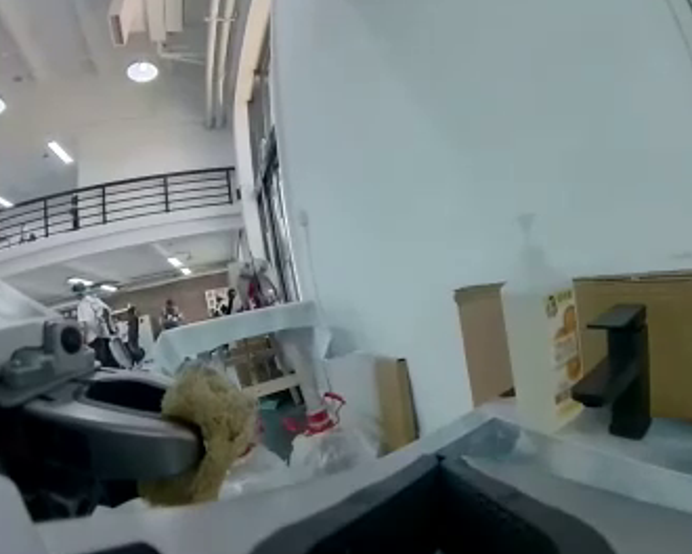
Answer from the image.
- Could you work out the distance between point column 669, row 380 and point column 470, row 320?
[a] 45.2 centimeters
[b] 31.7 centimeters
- a
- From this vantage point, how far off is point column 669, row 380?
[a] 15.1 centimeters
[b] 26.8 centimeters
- b
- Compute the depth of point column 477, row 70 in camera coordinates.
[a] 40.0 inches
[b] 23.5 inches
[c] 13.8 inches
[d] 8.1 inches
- b
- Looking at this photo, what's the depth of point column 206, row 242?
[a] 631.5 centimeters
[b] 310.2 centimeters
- a
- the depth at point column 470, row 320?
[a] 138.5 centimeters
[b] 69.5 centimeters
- b
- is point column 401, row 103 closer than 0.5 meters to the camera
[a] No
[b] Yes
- a
